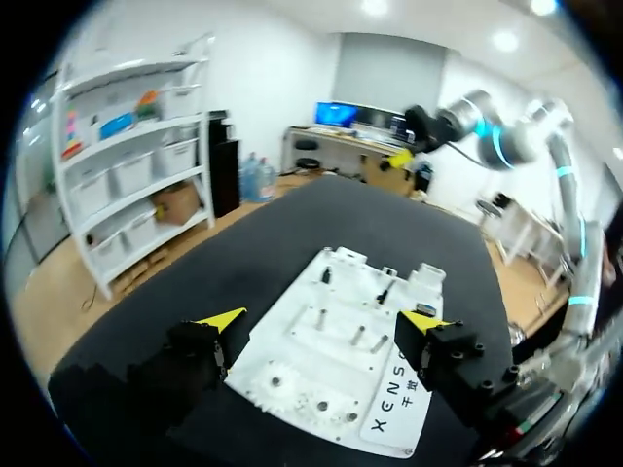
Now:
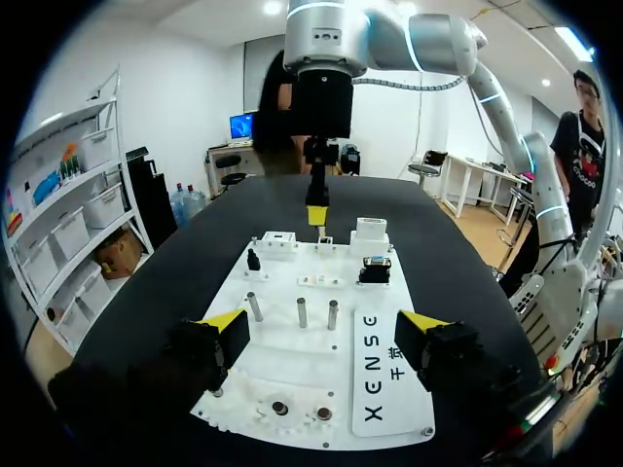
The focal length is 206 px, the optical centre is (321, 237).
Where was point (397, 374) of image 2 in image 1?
[407, 402]
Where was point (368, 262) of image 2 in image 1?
[419, 307]
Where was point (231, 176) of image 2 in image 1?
[305, 160]
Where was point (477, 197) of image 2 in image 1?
[529, 251]
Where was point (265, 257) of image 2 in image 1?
[334, 272]
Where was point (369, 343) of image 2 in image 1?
[396, 372]
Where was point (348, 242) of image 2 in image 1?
[406, 278]
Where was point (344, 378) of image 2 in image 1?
[369, 394]
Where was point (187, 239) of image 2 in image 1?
[261, 227]
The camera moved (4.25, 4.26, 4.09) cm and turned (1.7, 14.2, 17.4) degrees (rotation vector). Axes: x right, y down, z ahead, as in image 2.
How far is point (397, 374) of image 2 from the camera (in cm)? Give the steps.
In image 1: (407, 402)
Lens distortion: too large to triangulate
Depth: about 15.1 cm
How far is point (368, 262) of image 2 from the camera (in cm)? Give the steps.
In image 1: (419, 307)
Lens distortion: too large to triangulate
Depth: about 24.4 cm
